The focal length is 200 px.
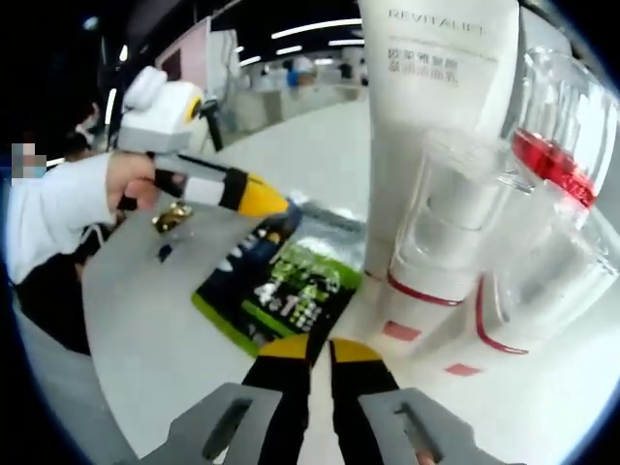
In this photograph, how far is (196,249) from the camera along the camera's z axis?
187mm

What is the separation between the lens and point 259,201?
0.17m

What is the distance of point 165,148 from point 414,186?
0.594 feet

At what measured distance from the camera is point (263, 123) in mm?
2815

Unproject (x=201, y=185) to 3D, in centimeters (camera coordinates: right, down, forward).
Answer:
(-9.6, -4.4, 13.7)

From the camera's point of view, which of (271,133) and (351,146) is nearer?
(351,146)

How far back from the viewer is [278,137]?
426 millimetres

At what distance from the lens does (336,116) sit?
556mm

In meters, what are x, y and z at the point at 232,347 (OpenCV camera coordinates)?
(-0.062, 0.073, 0.119)

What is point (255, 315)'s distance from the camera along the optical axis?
0.13 metres

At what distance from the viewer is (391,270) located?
0.202 ft

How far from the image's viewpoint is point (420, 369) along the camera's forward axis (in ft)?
0.33

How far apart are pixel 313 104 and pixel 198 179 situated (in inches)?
102.38

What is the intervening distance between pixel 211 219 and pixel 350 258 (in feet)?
0.56

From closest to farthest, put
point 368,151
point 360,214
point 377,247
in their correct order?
point 377,247 < point 360,214 < point 368,151

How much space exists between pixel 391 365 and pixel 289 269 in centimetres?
10.3

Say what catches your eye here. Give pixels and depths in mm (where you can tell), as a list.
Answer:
- clear plastic organizer [542, 242]
- sachet [281, 291]: 146 mm
- tall white Revitalift tube [436, 121]: 49 mm

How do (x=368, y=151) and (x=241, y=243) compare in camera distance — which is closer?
(x=241, y=243)
